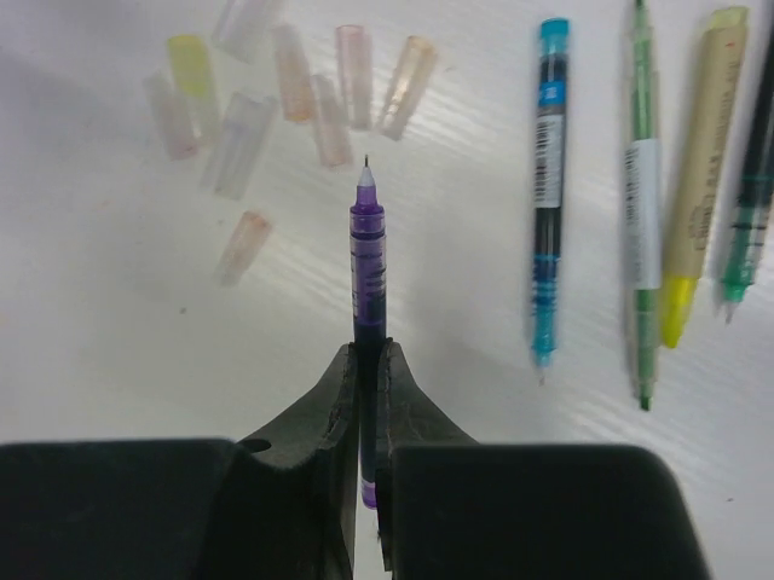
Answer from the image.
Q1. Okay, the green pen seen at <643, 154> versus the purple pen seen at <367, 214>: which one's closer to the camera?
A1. the purple pen

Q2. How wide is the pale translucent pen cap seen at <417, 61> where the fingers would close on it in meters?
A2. 0.012 m

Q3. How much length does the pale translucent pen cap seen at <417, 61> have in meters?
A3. 0.035 m

